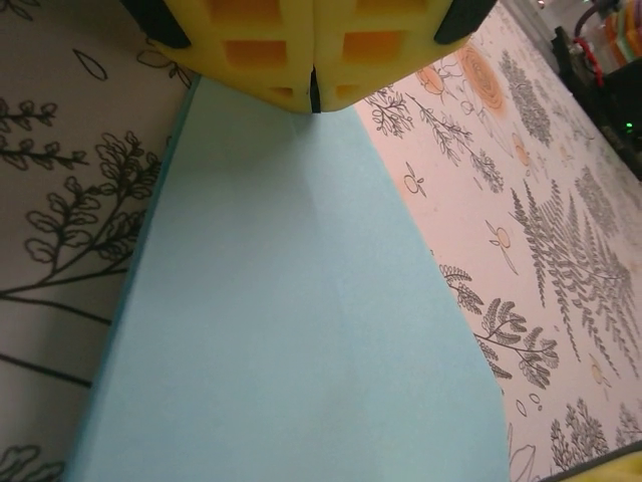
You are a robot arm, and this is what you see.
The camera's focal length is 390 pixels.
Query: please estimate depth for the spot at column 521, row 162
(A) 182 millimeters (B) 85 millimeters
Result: A
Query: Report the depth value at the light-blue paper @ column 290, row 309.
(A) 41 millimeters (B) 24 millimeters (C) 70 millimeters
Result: C
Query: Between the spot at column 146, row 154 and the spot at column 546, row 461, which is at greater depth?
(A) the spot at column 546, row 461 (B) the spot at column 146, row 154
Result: A
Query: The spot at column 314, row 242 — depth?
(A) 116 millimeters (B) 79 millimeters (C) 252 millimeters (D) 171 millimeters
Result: B
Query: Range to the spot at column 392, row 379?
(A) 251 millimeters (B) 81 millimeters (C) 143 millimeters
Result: B
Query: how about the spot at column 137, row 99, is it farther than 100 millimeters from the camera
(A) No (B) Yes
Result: A
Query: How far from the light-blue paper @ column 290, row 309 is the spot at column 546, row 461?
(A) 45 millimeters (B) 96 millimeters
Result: B
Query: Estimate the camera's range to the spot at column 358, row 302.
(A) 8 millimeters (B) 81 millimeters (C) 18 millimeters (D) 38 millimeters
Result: B
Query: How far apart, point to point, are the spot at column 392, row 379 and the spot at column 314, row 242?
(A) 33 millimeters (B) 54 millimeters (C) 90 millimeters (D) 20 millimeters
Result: A
